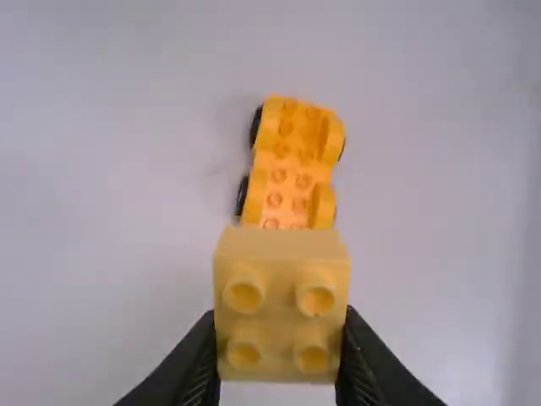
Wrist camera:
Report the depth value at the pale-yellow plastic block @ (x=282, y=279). 7.6 cm
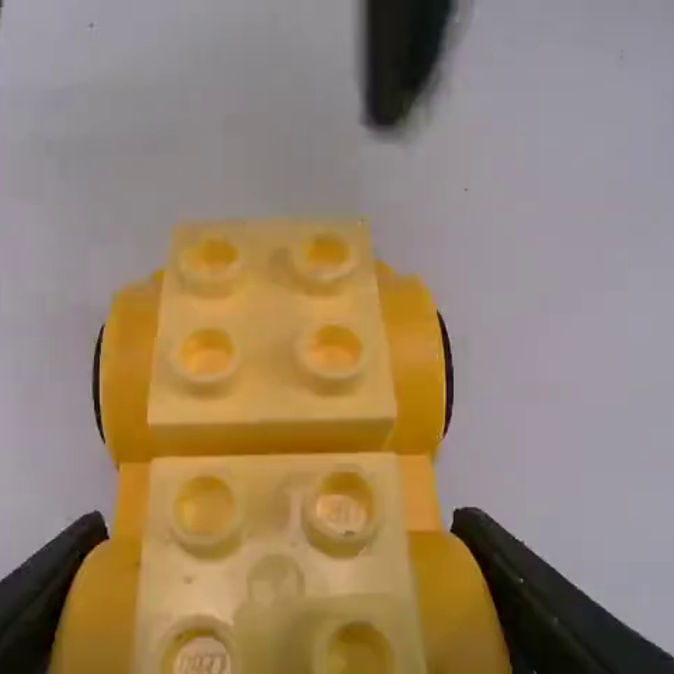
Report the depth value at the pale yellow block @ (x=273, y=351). 6.8 cm
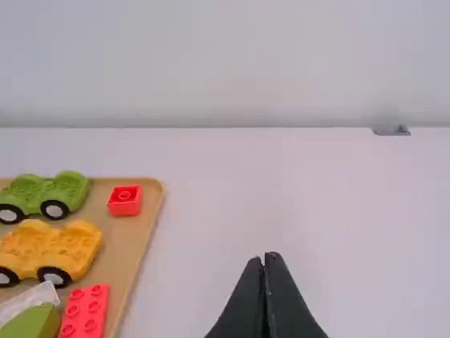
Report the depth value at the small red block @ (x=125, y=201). 36.2 cm
